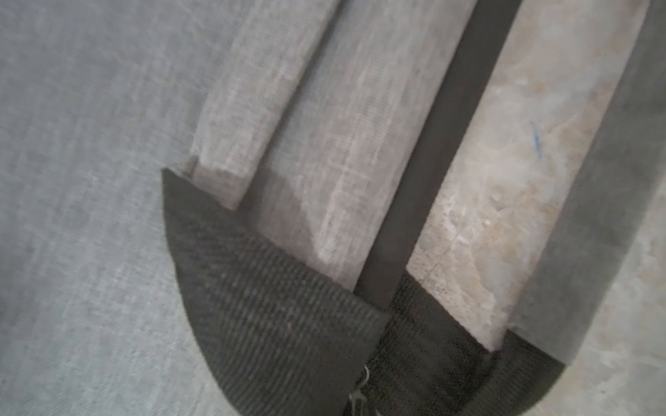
What's the as-the-crow-flies distance from the point at (18, 333) to the point at (648, 406), in inches? Round it. Use a full sentence.
The point at (18, 333) and the point at (648, 406) are 7 in apart.
Tell me if the point at (214, 7) is nearer to the camera than 2 in.
No
What's the distance to the point at (30, 82) from the camera position, in inches? Round it. Use a full sentence.
The distance between the lens and the point at (30, 82) is 4 in.
Give me the depth of the point at (18, 333). Give it in inches. Round it. Use a full sentence.
The point at (18, 333) has a depth from the camera of 3 in.
Would you say the point at (615, 66) sits under 2 in away from the camera?
No
